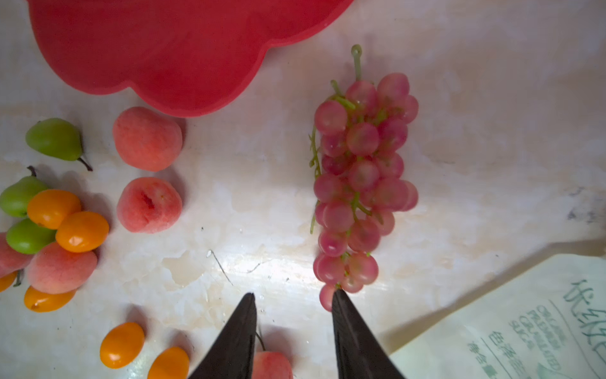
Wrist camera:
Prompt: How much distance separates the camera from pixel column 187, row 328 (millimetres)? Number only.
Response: 201

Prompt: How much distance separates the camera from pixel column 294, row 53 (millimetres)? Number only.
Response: 154

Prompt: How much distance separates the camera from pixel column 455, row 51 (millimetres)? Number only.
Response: 141

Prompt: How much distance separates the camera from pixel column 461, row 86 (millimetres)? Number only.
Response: 144

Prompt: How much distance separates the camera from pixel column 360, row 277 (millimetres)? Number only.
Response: 142

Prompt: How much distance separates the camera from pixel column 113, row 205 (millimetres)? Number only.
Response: 194

